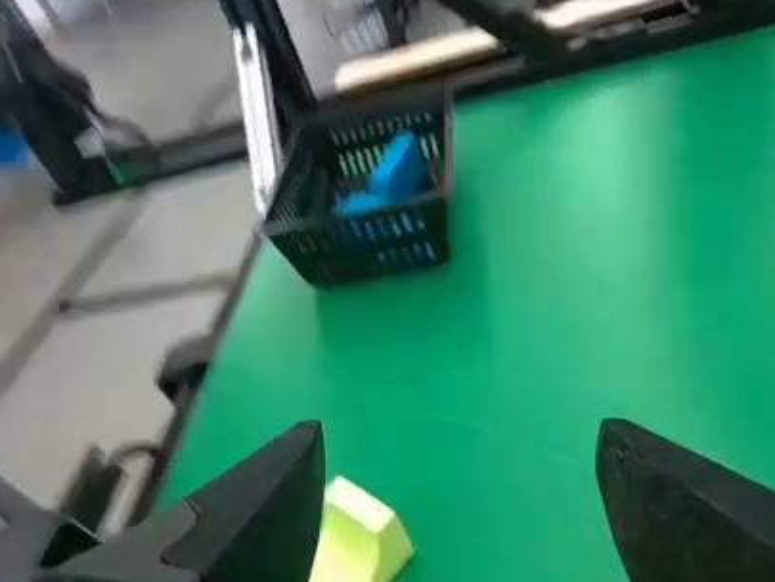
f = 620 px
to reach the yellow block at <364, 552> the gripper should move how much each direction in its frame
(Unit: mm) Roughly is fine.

left 23, down 89, forward 77

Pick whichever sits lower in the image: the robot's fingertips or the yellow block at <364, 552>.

the yellow block at <364, 552>

